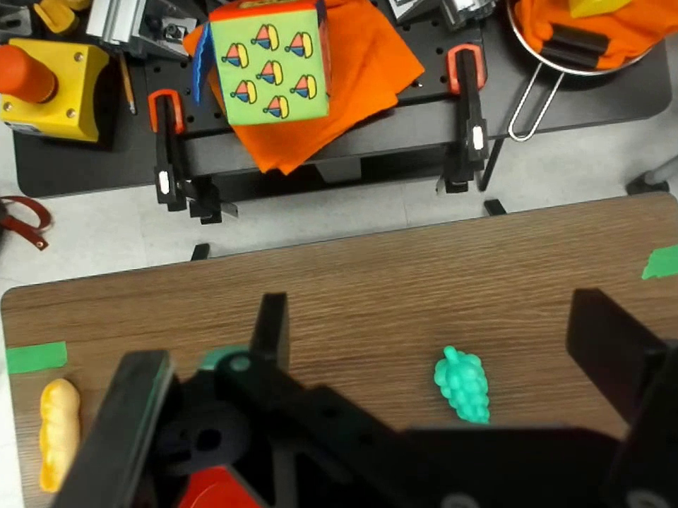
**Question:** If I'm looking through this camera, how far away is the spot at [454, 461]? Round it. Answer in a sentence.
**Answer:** Relative to the camera, the spot at [454, 461] sits at a depth of 3 in.

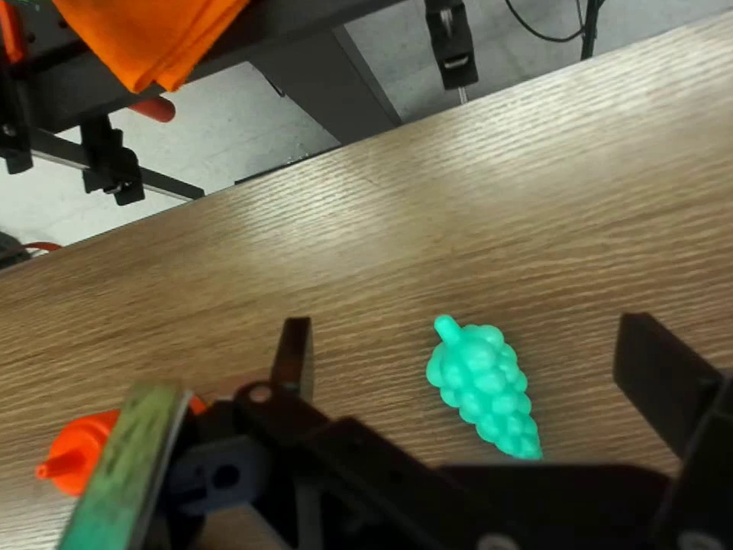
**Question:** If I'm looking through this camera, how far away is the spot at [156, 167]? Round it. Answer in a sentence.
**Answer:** Relative to the camera, the spot at [156, 167] sits at a depth of 46 in.

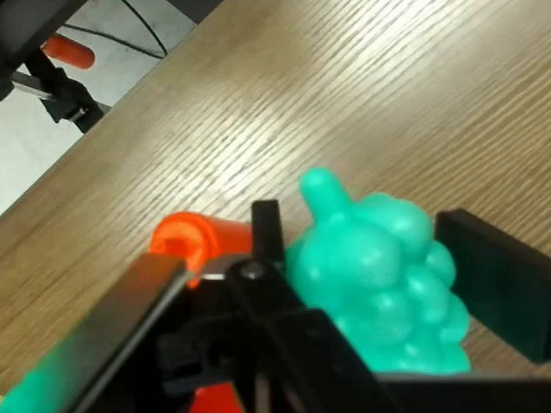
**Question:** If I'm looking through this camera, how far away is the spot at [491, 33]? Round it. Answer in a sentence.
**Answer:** Relative to the camera, the spot at [491, 33] sits at a depth of 13 in.

